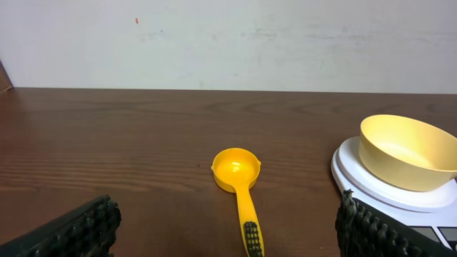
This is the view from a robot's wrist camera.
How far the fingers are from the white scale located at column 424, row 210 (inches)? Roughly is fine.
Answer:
11 inches
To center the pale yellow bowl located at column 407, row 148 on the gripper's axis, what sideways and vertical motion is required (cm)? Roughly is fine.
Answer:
Right: 25 centimetres / down: 10 centimetres
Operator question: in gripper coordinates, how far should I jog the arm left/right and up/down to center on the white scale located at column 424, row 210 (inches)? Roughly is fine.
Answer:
Right: 9 inches / down: 5 inches
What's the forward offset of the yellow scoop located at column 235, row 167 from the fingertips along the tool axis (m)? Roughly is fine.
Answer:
0.22 metres
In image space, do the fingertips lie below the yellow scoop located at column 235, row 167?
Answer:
Yes
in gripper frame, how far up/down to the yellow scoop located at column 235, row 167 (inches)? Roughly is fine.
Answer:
Down: 5 inches
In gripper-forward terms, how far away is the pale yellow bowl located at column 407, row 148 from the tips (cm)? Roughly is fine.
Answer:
21 centimetres
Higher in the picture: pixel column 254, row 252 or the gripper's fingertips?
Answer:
The gripper's fingertips
